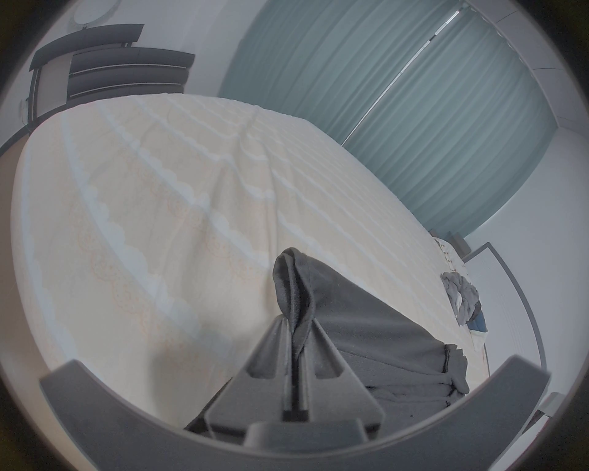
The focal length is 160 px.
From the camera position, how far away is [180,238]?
107mm

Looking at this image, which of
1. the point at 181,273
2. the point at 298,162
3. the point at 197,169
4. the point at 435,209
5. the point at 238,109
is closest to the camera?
the point at 181,273

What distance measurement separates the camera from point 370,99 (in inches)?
40.83

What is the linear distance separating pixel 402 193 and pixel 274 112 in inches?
54.38

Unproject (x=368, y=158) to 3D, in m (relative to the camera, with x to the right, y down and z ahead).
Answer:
(0.716, -0.729, 1.331)

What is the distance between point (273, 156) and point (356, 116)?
1.409 meters

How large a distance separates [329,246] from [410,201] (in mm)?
1654

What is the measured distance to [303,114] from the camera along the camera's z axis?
1.323 m

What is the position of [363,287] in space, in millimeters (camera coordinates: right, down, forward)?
(98, 71, 203)

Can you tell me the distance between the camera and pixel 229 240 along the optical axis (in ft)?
0.429

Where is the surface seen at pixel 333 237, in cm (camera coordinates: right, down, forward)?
(6.0, 0.3, 23.3)

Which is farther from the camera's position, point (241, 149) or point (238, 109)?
point (238, 109)

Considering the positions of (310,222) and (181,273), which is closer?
(181,273)

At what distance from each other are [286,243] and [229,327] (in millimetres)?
103

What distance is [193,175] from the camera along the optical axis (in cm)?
15.0

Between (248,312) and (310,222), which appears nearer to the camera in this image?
(248,312)

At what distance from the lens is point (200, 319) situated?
8.4 centimetres

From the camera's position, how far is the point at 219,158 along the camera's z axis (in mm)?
190

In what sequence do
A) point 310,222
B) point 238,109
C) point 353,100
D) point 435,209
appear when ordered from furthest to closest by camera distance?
point 435,209, point 353,100, point 238,109, point 310,222

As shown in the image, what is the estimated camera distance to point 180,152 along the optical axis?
160 mm

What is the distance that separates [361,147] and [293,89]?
34.46 inches

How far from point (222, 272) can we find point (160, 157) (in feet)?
0.508

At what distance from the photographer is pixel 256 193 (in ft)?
0.612
